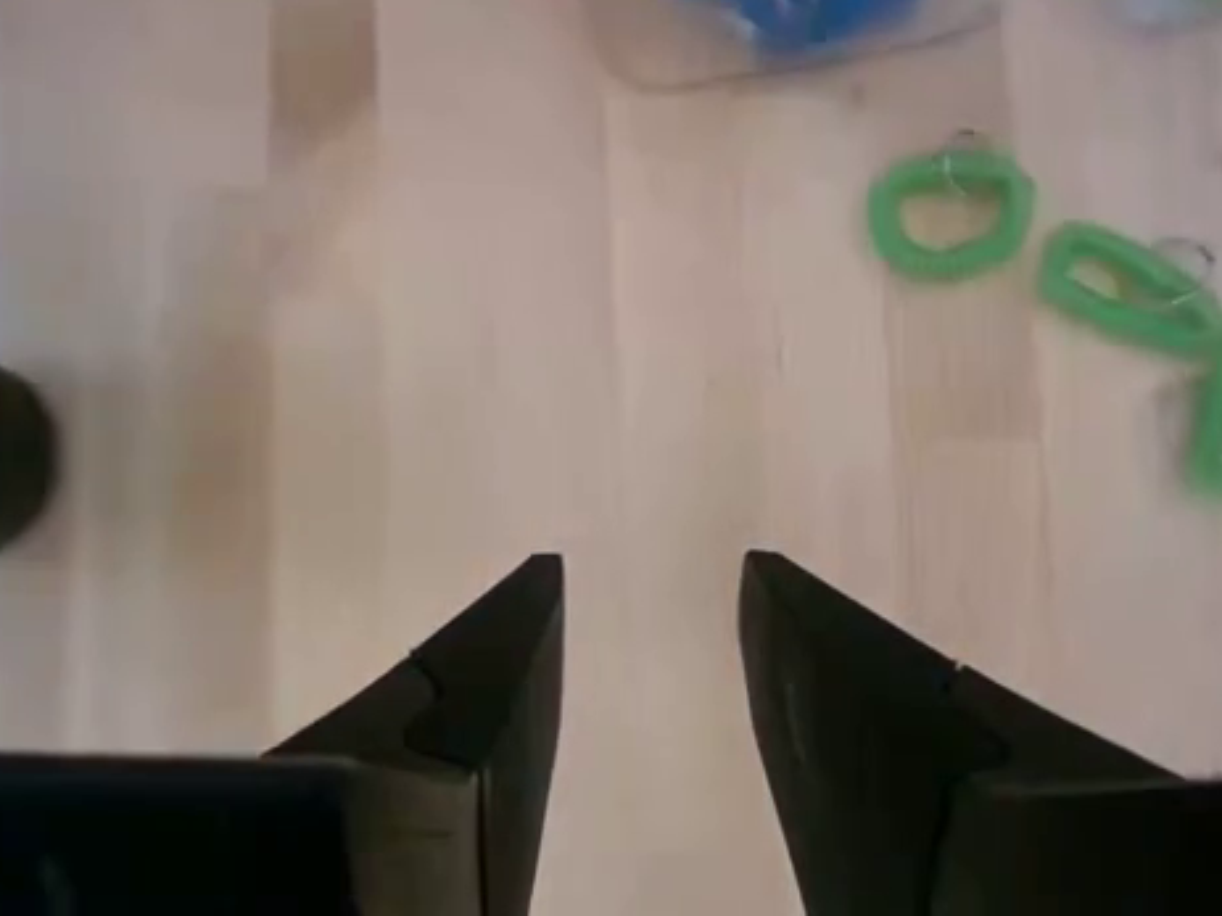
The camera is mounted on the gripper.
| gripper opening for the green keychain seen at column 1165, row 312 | 3.2 centimeters |
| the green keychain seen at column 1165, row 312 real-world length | 5.7 centimeters |
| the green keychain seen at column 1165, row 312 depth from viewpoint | 27.2 centimeters |
